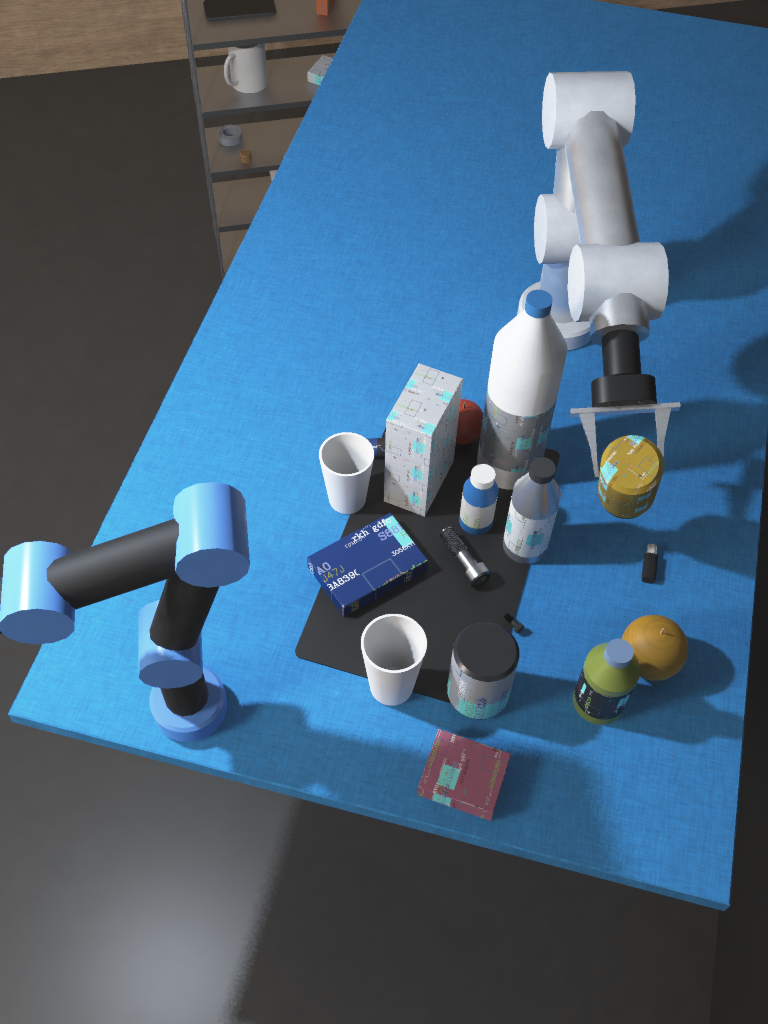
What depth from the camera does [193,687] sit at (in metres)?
1.191

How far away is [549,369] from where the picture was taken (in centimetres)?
127.5

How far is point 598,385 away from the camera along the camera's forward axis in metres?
1.284

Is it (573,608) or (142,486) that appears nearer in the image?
(573,608)

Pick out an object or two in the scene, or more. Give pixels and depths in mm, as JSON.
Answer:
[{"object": "can", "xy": [482, 670], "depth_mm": 1191}, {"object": "bottle", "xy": [606, 682], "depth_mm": 1202}]

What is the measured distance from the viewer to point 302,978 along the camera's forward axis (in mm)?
1930

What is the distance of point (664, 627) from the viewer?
127.2 cm

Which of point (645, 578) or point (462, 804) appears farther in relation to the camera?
point (645, 578)

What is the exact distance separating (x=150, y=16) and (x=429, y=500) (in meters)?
2.559

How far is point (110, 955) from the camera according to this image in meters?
1.946

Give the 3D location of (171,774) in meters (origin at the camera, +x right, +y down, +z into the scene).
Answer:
(-0.418, 0.517, 2.137)

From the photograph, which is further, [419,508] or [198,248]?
[198,248]

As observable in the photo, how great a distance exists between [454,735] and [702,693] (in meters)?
0.311

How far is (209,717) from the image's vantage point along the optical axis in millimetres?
1238

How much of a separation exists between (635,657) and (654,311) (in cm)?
41.8

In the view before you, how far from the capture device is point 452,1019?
1.896 meters

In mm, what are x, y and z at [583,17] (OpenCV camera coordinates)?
(388, -961, 2109)

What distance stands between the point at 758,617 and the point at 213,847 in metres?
1.180
